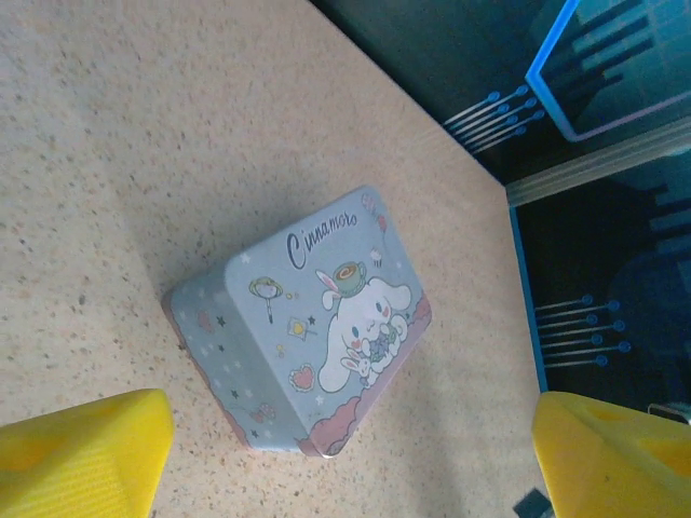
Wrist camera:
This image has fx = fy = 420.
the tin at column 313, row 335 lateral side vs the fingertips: Left
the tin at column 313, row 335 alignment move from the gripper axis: Left 2.3 centimetres and down 8.3 centimetres
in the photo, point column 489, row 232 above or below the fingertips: Above
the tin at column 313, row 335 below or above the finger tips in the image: Above
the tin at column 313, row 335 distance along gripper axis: 13.6 centimetres
